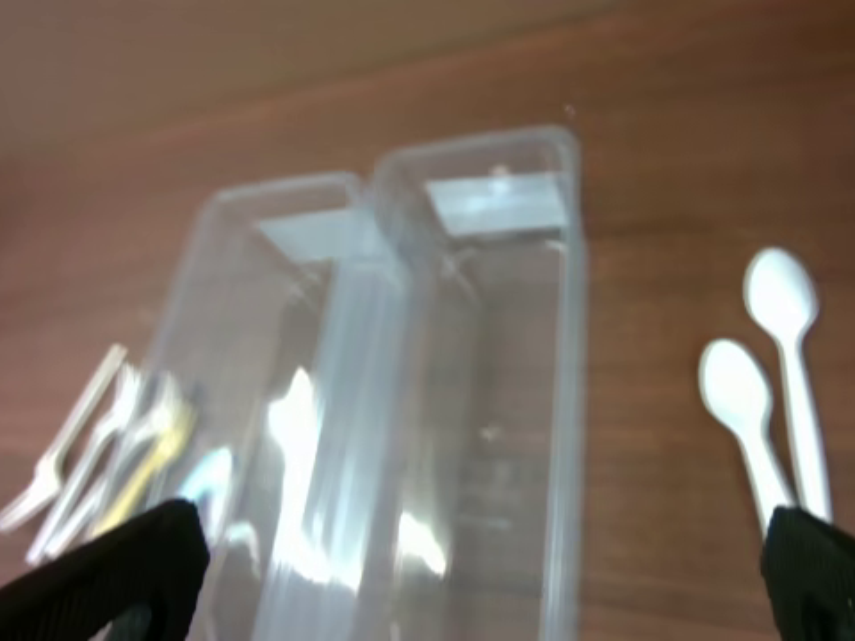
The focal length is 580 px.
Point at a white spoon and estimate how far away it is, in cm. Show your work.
Location: (779, 285)
Edge pixels: (766, 250), (826, 467)
Span in pixels = √((826 - 766)² + (467 - 250)²) = 225 px
Real span ≈ 13.6 cm
Distance = focal length × real span / span in pixels = 580 × 13.6 / 225 = 35.1 cm
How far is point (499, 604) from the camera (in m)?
0.33
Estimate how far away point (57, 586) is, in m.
0.06
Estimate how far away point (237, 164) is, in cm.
57.6
